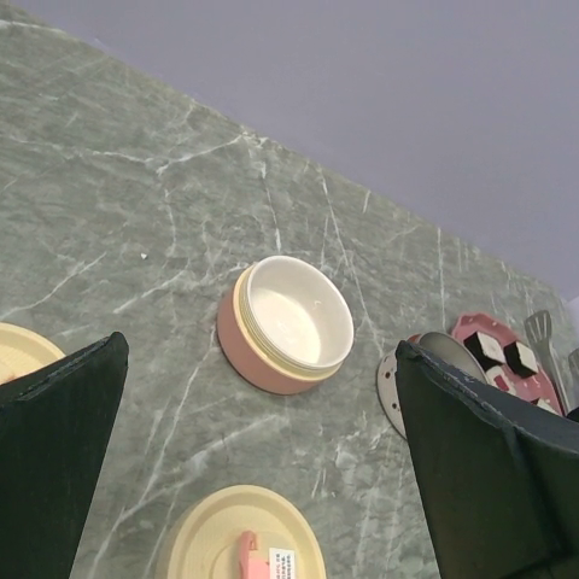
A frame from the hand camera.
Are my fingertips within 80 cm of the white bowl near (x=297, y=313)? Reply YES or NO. YES.
